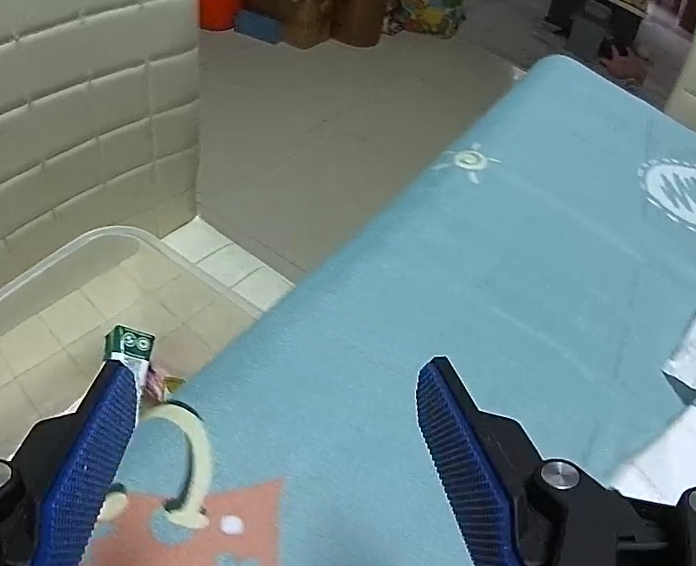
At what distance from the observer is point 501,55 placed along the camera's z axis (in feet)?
7.91

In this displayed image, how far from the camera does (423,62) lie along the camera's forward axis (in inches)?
85.65

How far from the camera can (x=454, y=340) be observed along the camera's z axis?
241mm

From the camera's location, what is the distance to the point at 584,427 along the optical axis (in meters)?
0.22

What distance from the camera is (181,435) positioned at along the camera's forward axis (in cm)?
18.8

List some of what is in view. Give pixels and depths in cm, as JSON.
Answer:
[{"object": "white tube", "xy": [679, 453], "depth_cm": 18.7}, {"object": "bench", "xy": [495, 250], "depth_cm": 28.7}]

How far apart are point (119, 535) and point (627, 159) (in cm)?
43.0

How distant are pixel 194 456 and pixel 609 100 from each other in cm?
49.2

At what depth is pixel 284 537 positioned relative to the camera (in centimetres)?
16.9

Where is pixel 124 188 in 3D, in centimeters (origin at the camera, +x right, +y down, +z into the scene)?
(-24.8, -10.4, 55.0)

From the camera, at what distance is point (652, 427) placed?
0.23 metres

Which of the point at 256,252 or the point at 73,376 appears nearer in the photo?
the point at 73,376

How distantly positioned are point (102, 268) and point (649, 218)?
459mm

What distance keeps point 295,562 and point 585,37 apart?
10.551 feet

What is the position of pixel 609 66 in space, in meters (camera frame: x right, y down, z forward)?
(1.553, -1.200, 2.644)

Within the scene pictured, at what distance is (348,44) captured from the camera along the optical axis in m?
2.17

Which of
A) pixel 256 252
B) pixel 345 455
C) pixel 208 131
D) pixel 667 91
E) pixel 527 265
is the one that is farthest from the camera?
pixel 667 91

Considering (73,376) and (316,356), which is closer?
(316,356)
